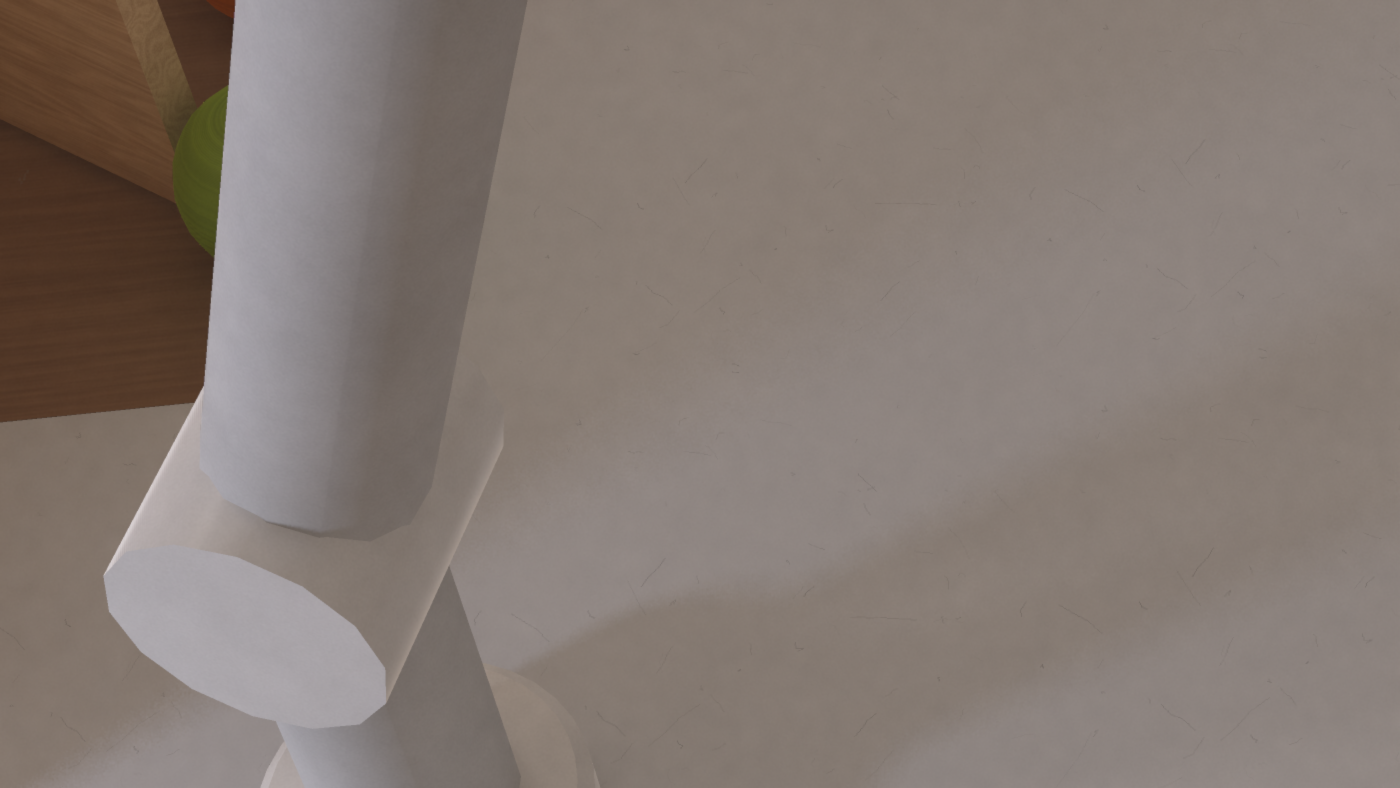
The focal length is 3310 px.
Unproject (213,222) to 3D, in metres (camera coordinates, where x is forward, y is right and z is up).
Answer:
(1.007, -0.148, 0.052)

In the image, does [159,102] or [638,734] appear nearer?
[638,734]

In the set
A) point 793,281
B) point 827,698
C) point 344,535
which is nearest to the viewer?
point 344,535

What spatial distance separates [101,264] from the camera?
3.468 ft

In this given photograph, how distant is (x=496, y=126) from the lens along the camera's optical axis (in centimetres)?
63.8

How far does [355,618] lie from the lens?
0.73 meters

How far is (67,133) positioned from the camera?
3.534 feet

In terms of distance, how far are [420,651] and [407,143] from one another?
0.20 meters

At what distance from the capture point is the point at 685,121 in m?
1.06

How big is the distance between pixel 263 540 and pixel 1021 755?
25.5 cm

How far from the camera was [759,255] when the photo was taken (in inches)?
40.17

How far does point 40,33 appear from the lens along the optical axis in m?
1.03

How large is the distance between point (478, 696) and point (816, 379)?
7.92 inches

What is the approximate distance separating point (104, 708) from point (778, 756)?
0.20 meters

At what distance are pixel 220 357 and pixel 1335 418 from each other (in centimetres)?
37.9

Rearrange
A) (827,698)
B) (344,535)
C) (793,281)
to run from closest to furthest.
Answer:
(344,535) → (827,698) → (793,281)

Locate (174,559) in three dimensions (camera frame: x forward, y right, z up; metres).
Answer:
(0.734, -0.117, -0.037)

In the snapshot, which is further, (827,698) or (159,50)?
(159,50)

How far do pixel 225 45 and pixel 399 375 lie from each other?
1.491ft

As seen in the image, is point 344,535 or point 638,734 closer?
point 344,535

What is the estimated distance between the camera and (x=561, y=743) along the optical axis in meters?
0.88

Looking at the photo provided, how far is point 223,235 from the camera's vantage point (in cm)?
66.7

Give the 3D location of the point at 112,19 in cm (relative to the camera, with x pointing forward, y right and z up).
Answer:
(99.8, -17.7, 11.3)
